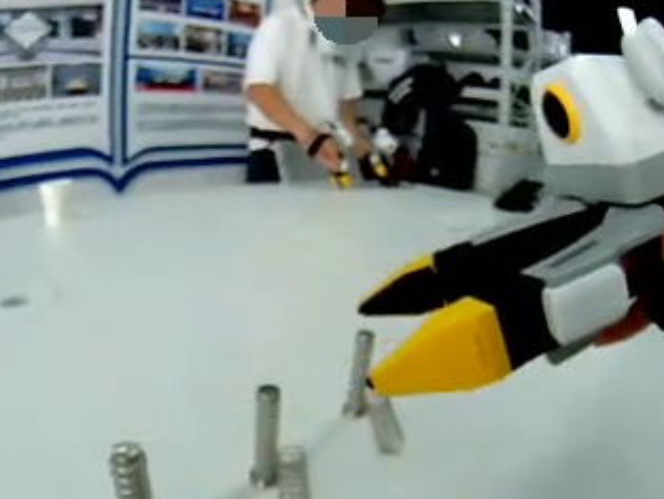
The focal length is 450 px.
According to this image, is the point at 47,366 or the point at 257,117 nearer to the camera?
the point at 47,366

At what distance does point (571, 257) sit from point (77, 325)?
1.293 feet

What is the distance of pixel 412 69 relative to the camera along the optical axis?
7.882 ft

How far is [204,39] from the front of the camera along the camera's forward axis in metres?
2.344

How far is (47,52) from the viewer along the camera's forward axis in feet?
5.537

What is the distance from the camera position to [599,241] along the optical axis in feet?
0.477

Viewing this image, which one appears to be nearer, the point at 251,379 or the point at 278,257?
the point at 251,379

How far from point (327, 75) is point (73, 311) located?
1.405 meters

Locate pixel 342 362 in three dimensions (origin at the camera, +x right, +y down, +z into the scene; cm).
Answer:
(0.9, 8.9, 35.3)

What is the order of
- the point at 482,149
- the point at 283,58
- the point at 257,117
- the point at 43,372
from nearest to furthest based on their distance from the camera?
the point at 43,372
the point at 283,58
the point at 257,117
the point at 482,149

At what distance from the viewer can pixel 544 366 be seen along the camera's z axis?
14.85 inches

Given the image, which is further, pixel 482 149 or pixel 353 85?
pixel 482 149

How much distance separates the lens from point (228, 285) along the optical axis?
0.499m

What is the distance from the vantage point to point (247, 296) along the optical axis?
0.475 meters

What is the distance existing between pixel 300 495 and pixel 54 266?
1.631 ft

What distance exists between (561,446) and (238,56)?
8.981 ft

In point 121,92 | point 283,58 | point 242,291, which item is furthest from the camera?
point 121,92

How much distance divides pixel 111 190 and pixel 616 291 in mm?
2402

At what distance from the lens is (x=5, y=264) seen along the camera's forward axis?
0.519 meters

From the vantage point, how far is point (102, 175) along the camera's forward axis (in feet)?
6.880

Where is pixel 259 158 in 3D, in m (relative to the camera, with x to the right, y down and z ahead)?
(-0.250, -0.331, 1.583)

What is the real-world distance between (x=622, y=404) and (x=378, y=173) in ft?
4.441

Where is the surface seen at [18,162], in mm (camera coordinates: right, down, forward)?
(-1437, -471, 1721)
